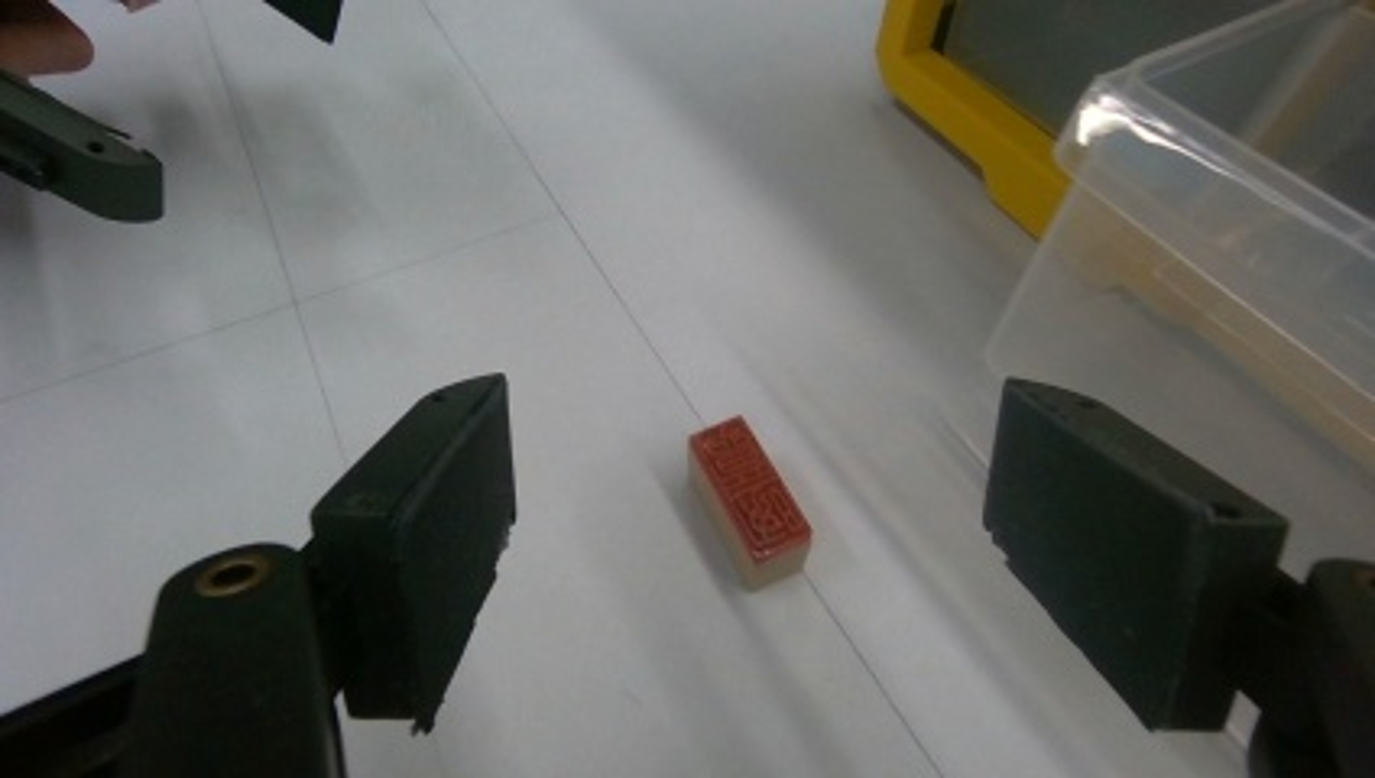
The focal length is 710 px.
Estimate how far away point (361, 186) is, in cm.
25.7
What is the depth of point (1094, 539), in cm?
8.1
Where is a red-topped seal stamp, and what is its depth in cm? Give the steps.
Pixel: (747, 500)
Endpoints: (711, 424), (787, 575)
Size in pixels = √((787 − 711)² + (575 − 424)²) = 169 px
Actual size ≈ 4.0 cm
Depth = focal length × actual size ÷ size in pixels = 710 × 4.0 ÷ 169 = 16.8 cm
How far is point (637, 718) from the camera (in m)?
0.157
